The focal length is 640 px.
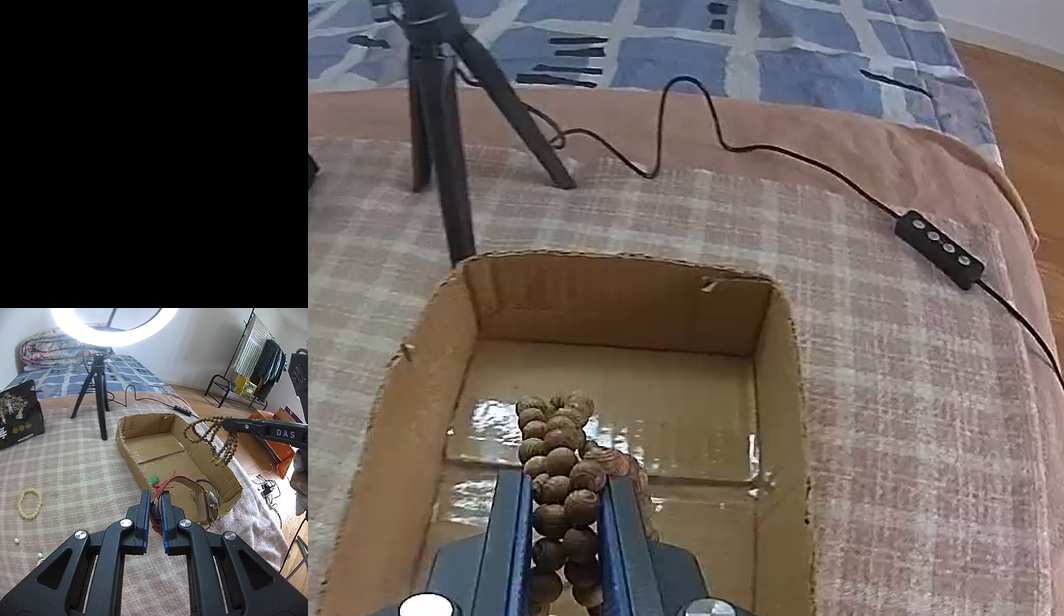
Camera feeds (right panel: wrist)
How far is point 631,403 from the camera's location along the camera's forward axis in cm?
32.6

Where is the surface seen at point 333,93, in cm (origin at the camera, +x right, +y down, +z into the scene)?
(-34.4, -22.1, 54.1)

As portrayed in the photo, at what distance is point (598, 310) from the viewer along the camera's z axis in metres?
0.33

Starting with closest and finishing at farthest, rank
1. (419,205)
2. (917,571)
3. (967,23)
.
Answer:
(917,571) < (419,205) < (967,23)

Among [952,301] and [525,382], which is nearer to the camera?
[525,382]

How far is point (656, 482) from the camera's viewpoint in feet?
0.98

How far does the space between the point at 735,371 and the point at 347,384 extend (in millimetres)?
222

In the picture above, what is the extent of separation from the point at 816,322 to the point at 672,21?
18.44 inches

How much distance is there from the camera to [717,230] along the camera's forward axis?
0.42 meters

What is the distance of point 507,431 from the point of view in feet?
1.01

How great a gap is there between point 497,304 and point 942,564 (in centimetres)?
27.0

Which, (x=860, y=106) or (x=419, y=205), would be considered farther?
(x=860, y=106)

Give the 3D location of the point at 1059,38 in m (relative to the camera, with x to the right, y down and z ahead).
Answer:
(1.051, -0.710, 1.400)

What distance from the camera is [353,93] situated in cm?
54.1

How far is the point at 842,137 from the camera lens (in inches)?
20.02

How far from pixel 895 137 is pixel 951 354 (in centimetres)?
23.2

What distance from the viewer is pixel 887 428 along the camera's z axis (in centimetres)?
33.1

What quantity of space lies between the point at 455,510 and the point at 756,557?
14.5 centimetres

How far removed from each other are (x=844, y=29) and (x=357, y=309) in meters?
0.64

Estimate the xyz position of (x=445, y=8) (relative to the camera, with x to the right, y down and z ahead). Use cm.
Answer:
(-12.2, -16.4, 29.9)

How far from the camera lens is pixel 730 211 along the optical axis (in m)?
0.44

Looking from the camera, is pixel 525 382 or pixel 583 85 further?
pixel 583 85

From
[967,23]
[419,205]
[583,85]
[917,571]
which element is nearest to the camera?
[917,571]
